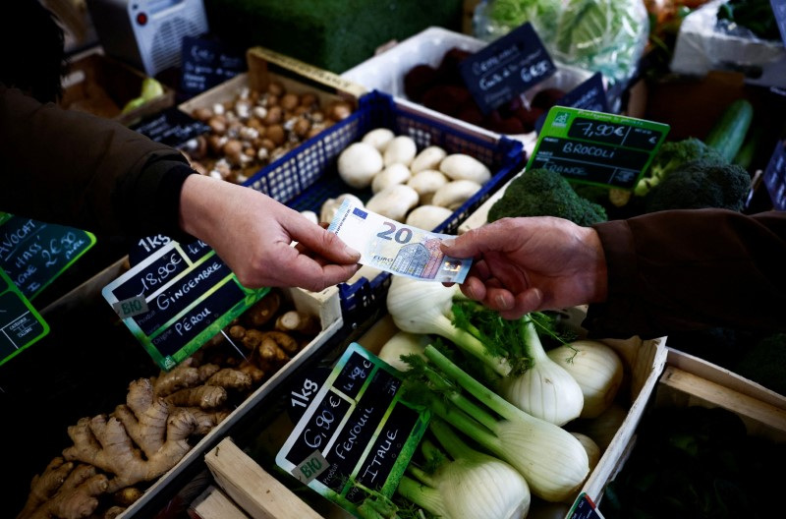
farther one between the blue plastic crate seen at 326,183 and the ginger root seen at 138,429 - The blue plastic crate.
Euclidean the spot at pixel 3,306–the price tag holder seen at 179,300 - 6.4 inches.
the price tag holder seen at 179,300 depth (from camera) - 29.0 inches.
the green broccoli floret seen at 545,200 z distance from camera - 31.0 inches.
